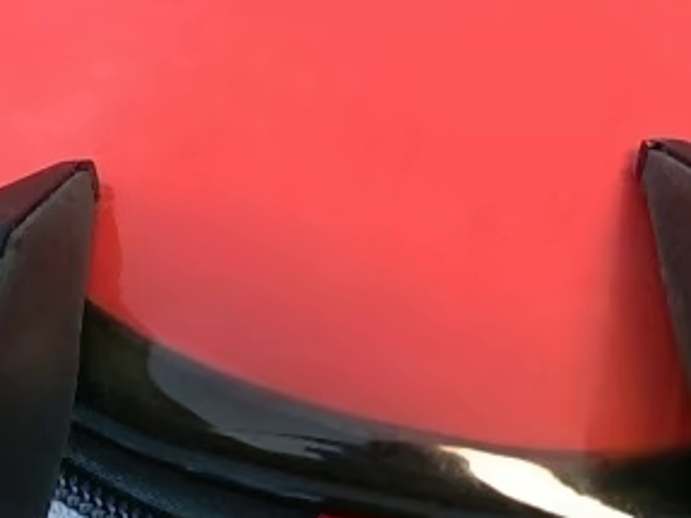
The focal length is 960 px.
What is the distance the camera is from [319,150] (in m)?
0.12

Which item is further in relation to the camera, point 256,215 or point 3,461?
point 256,215

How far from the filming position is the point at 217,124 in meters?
0.12

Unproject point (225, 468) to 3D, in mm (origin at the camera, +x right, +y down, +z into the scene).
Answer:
(-13, 22, 105)

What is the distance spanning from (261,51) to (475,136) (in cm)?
3.1

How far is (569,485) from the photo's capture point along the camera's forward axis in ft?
0.35

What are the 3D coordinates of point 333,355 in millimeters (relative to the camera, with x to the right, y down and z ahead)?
(-1, 11, 112)

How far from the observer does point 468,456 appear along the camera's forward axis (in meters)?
0.11

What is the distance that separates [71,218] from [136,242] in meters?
0.01

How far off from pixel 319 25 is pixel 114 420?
0.06m

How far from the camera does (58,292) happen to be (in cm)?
10.1

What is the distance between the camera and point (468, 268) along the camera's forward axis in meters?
0.12

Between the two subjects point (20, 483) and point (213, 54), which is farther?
point (213, 54)

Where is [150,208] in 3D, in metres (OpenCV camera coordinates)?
(-0.024, -0.006, 0.119)

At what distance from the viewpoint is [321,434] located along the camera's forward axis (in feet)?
0.35

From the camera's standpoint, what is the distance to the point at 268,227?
118mm

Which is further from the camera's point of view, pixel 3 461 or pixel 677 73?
pixel 677 73

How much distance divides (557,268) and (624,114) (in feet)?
0.08

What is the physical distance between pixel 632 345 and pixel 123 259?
6.1 cm

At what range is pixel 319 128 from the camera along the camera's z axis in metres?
0.12
